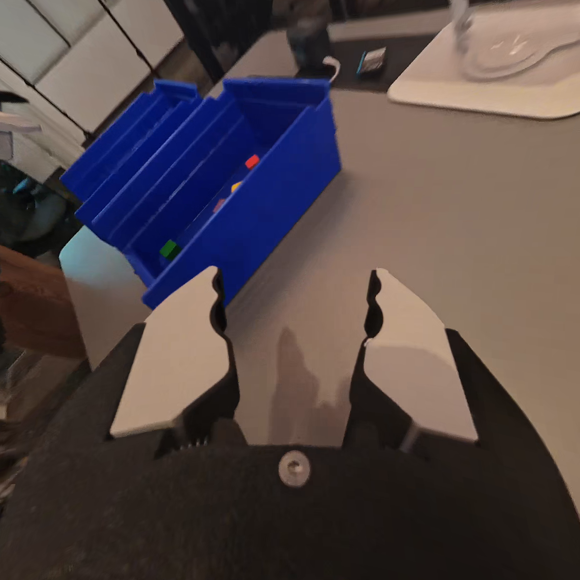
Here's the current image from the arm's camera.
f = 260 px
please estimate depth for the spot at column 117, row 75 about 151.7 inches
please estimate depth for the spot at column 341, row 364 about 9.4 inches
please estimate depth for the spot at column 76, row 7 about 133.1 inches
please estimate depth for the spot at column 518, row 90 about 10.7 inches
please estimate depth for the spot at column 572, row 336 about 6.9 inches
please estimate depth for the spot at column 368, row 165 about 12.8 inches
